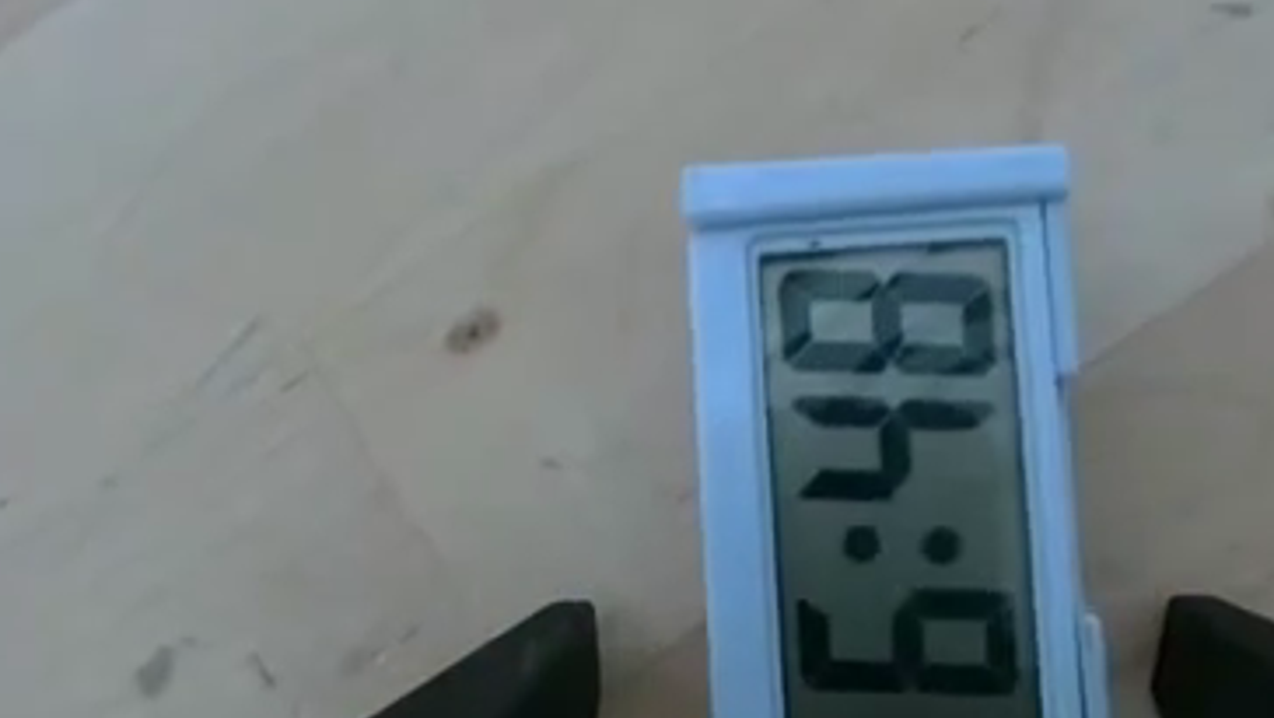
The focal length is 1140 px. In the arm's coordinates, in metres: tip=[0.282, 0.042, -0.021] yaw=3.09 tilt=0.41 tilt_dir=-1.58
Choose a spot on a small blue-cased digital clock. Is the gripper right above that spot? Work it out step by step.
Small blue-cased digital clock: at (894, 520)
Going straight down, the gripper lands at: (877, 636)
Error right in the image ≈ 0.001 m
Error up in the image ≈ 0.011 m
Image right, in the arm's axes = (cos(yaw), sin(yaw)) = (cos(3.09), sin(3.09)) = (-0.999, 0.052)
Image up, in the arm's axes = (-sin(yaw), cos(yaw)) = (-0.052, -0.999)
Move = error right × image right + error up × image up = 0.001 × (-0.999, 0.052) + 0.011 × (-0.052, -0.999) = (-0.002, -0.011) m
New position = tip + move = (0.282, 0.042) + (-0.002, -0.011) = (0.280, 0.031) m
Length of the move = √((-0.002)² + (-0.011)²) = 0.011 m
Lined up (within 0.02 m)? 0.011 < 0.02, so yes
